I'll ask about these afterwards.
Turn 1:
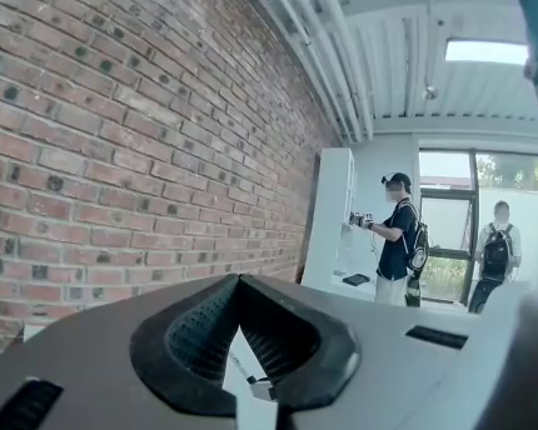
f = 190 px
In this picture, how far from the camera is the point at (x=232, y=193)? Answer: ~0.83 meters.
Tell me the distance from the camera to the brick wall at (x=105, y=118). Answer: ~0.34 meters.
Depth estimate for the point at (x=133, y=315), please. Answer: ~0.06 meters.
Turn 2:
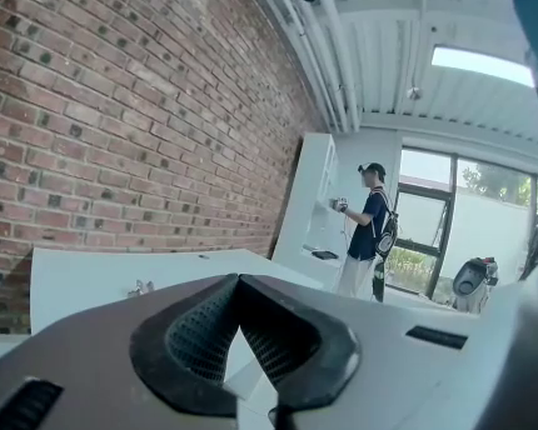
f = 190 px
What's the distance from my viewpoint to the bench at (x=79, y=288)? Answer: ~0.33 meters.
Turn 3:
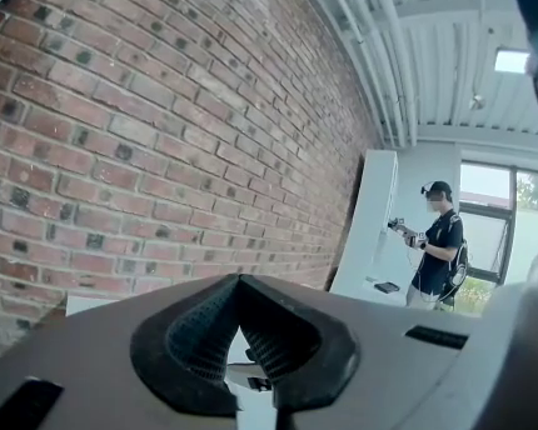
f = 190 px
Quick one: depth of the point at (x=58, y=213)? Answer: ~0.26 meters.
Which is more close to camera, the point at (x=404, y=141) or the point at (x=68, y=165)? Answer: The point at (x=68, y=165).
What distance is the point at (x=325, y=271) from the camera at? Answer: ~1.58 meters.
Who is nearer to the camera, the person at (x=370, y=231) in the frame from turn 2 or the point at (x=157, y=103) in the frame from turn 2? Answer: The point at (x=157, y=103) in the frame from turn 2.
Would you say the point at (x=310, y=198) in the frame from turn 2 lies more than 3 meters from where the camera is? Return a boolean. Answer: False
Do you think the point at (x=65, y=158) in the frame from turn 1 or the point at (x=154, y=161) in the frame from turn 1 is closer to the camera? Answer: The point at (x=65, y=158) in the frame from turn 1.
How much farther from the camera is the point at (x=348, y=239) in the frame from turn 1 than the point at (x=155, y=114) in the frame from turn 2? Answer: 1.75 meters.
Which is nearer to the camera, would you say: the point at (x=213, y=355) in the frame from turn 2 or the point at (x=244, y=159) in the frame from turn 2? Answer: The point at (x=213, y=355) in the frame from turn 2.
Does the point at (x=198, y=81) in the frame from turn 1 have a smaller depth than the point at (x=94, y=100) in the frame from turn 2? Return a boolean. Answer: False
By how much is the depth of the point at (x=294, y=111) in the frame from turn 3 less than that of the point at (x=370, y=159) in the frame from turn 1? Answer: 1.76 meters.
